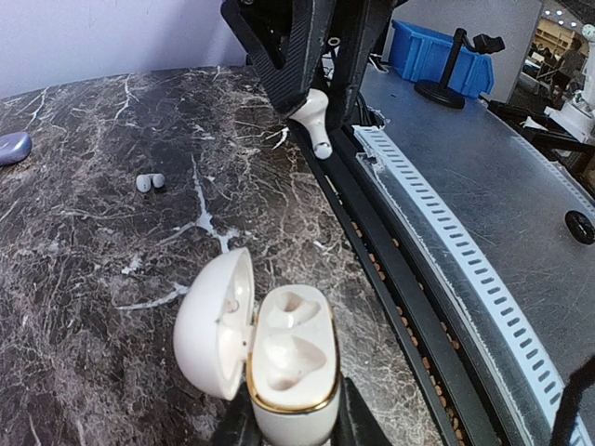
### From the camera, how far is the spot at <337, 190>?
That's 31.1 centimeters.

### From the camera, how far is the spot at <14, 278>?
That's 18.3 centimeters.

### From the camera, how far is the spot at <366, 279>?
That's 23.2 centimeters.

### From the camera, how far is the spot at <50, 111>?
That's 37.7 centimeters.

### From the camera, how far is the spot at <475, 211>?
That's 30.6 centimeters.

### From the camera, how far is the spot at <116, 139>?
That's 32.8 centimeters.

